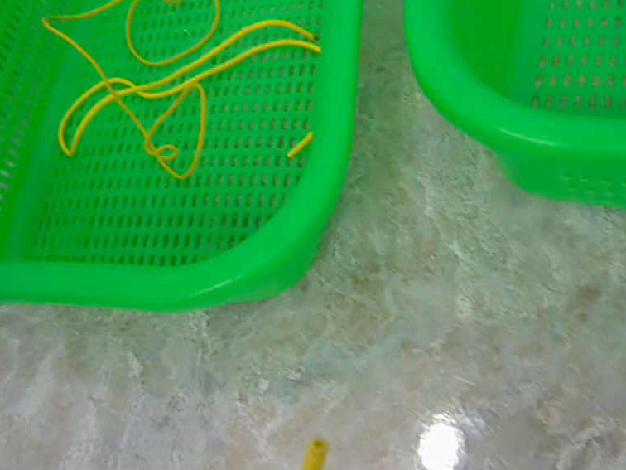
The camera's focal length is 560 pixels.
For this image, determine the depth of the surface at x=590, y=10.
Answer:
309 millimeters
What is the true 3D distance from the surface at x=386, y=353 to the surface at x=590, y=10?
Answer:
208 millimeters
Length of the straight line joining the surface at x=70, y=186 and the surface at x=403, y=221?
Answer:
213 millimeters
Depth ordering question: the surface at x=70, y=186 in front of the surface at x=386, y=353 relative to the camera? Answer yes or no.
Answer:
no
